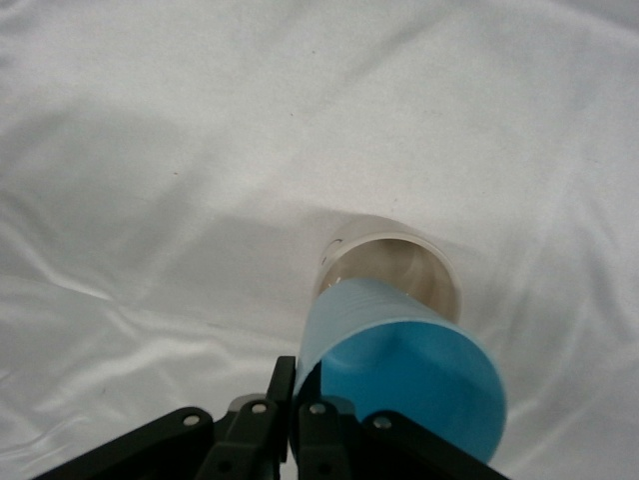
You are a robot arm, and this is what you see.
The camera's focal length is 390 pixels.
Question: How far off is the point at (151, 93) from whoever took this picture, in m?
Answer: about 0.293 metres

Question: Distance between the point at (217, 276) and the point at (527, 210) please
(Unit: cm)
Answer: about 25.9 centimetres

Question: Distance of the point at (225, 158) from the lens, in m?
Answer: about 0.303 metres

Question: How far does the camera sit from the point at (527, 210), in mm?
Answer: about 309 millimetres

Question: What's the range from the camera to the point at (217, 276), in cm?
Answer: about 32.5 centimetres

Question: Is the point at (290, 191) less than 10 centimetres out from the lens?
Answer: no

